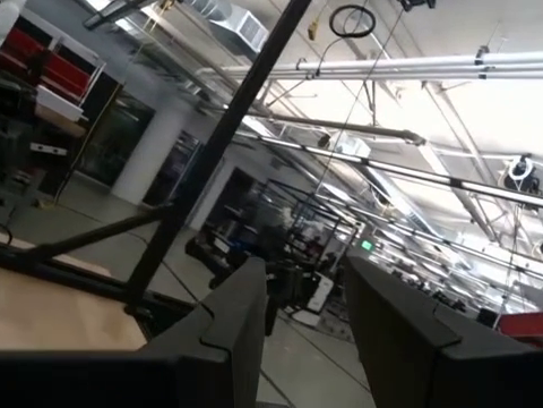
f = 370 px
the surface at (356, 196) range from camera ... 5.6 metres.
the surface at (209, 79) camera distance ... 5.5 metres.
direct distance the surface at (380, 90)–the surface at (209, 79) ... 2.8 metres.
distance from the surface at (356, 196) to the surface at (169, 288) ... 3.2 metres.
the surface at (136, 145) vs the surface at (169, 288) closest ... The surface at (169, 288).
